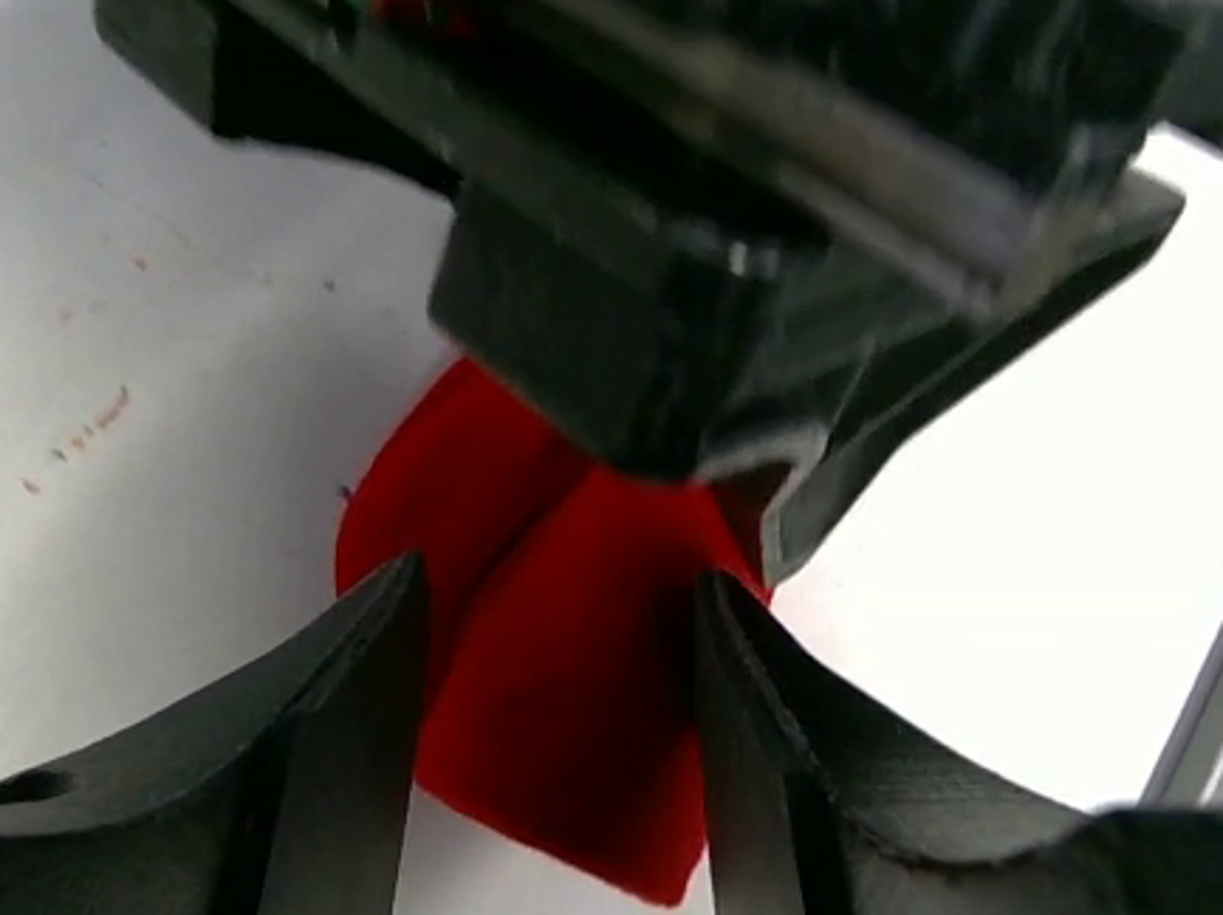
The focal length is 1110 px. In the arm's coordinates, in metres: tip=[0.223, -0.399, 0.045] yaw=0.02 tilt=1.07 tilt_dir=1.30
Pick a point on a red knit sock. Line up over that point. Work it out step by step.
Red knit sock: at (566, 563)
Where the gripper would land: (553, 590)
Offset right in the image ≈ 0.002 m
Offset up in the image ≈ 0.003 m
Image right, in the arm's axes = (cos(yaw), sin(yaw)) = (cos(0.02), sin(0.02)) = (1.000, 0.020)
Image up, in the arm's axes = (-sin(yaw), cos(yaw)) = (-0.020, 1.000)
Move = offset right * image right + offset up * image up = 0.002 * (1.000, 0.020) + 0.003 * (-0.020, 1.000) = (0.002, 0.003) m
Goal = tip + move = (0.223, -0.399) + (0.002, 0.003) = (0.225, -0.396) m
Length of the move = sqrt(0.002^2 + 0.003^2) = 0.004 m
Lined up to begin with (within 0.02 m)? 0.004 < 0.02, so yes
